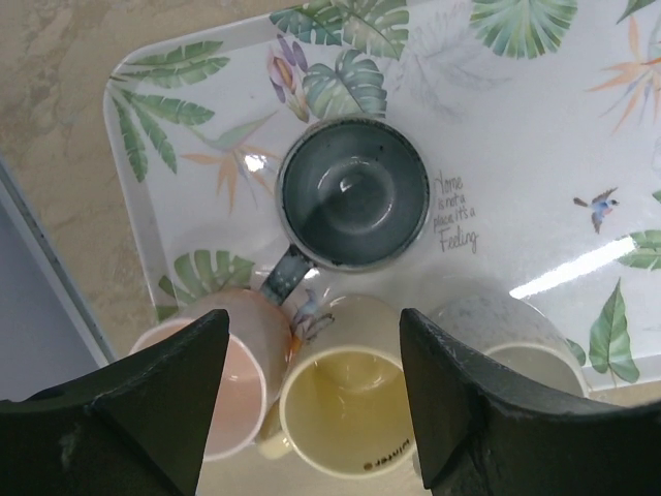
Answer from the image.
The grey mug at pixel (x=353, y=193) sits 0.287 metres from the camera.
The picture puts the pink mug at pixel (x=232, y=382) at a depth of 0.285 metres.
Measured at the fingertips, my distance to the tray at pixel (x=516, y=124) is 0.223 metres.
Relative to my fingers, the pink mug at pixel (x=232, y=382) is on my left.
Relative to the jaws, the side-to-side position of the grey mug at pixel (x=353, y=193) is 0.022 metres to the right.
